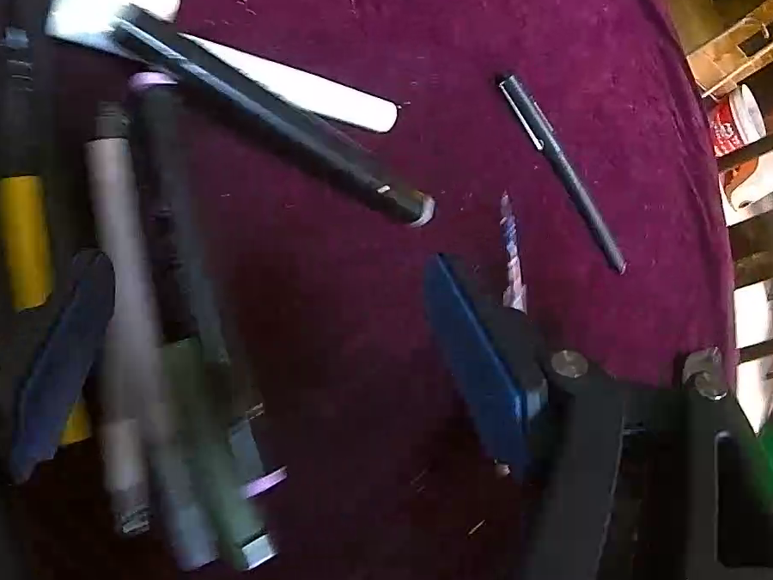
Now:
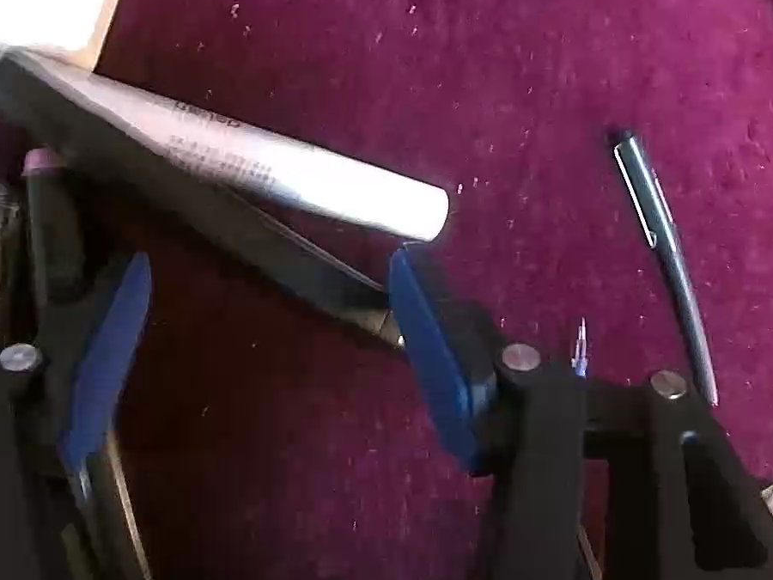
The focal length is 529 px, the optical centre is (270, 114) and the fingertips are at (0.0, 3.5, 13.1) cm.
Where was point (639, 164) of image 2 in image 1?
[522, 96]
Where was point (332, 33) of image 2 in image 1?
[304, 13]
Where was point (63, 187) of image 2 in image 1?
[173, 97]
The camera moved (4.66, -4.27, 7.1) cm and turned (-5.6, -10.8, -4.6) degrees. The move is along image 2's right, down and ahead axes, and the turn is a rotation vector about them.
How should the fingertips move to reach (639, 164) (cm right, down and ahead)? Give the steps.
Match in image 1: (522, 96)
Lens distortion: too large to triangulate
Depth by eye ≈ 16.8 cm
Right of the camera ≈ 14.3 cm
Down from the camera ≈ 1.9 cm
Offset = (right, down, depth) - fingertips = (14.3, 1.9, 16.8) - (0.0, 3.5, 13.1) = (14.3, -1.6, 3.7) cm
Would closing now pinch that exact spot? no
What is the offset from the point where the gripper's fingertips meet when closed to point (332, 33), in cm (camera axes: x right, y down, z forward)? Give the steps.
Match in image 1: (304, 13)
Lens distortion: small
Corrected for the turn = (304, 13) rotated by (5.6, 10.8, 4.6) degrees = (419, -39)
Parallax in x = 419 - 332 = 87 px
Pixels from centre = 419 - 270 = 149 px
Depth = (focal length · move right - pixels from centre · move ahead) / parallax = (529 · 4.66 - 149 · 7.1) / 87 = (2465.14 - 1057.9) / 87 = 1407.24 / 87 = 16.2 cm
Right of the camera = (x - centre x) · depth / focal length = (332 - 270) · 16.2 / 529 = 1.9 cm
Down from the camera = (y - centre y) · depth / focal length = (33 - 114) · 16.2 / 529 = -2.5 cm
Offset = (right, down, depth) - fingertips = (1.9, -2.5, 16.2) - (0.0, 3.5, 13.1) = (1.9, -6.0, 3.1) cm
Would closing now pinch that exact spot? no
